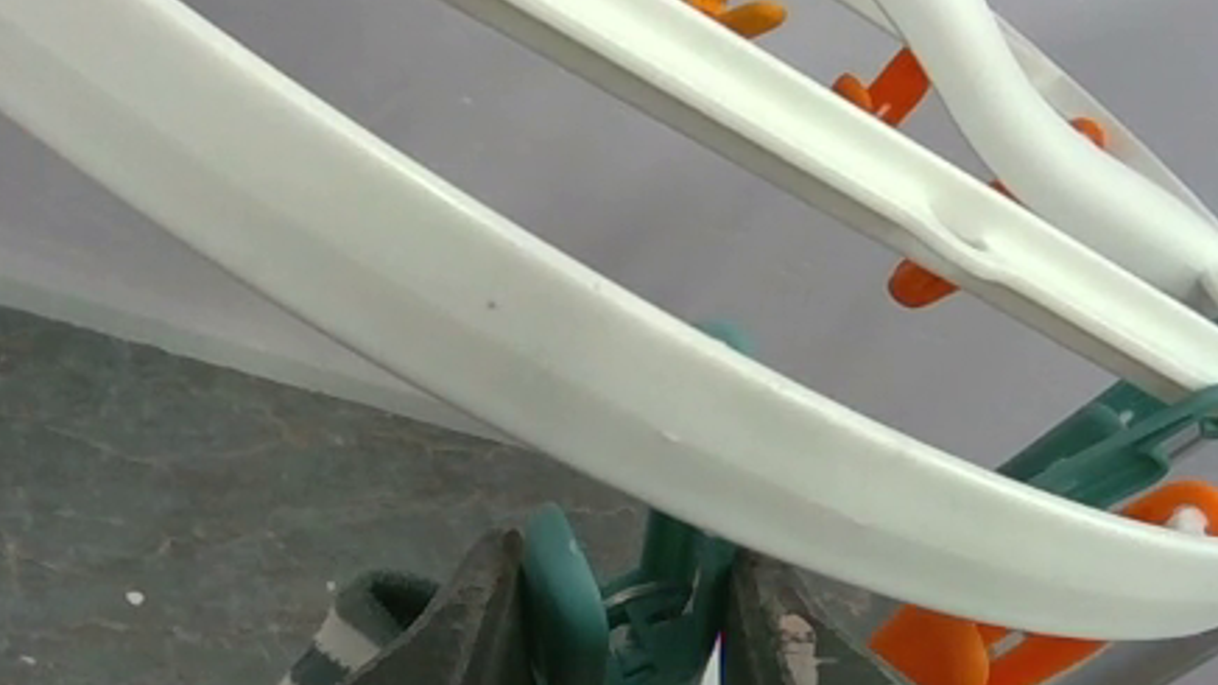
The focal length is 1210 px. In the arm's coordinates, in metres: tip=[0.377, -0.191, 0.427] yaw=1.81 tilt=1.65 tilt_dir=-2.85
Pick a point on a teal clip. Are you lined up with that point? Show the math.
Teal clip: at (621, 638)
Where the gripper would land if lowered vertically: below the picture
Offset right in the picture ~ 0.000 m
Offset up in the picture ~ -0.012 m (measured in the arm's xy plane; from this camera angle, the point appears above the landing spot)
Picture right, in the arm's axes = (cos(yaw), sin(yaw)) = (cos(1.81), sin(1.81)) = (-0.237, 0.972)
Picture up, in the arm's axes = (-sin(yaw), cos(yaw)) = (-0.972, -0.237)
Move = offset right * picture right + offset up * picture up = 0.000 * (-0.237, 0.972) + (-0.012) * (-0.972, -0.237) = (0.012, 0.003) m
New position = tip + move = (0.377, -0.191) + (0.012, 0.003) = (0.389, -0.188) m
Distance to move = sqrt(0.012**2 + 0.003**2) = 0.012 m
Lined up (within 0.02 m)? 0.012 < 0.02, so yes
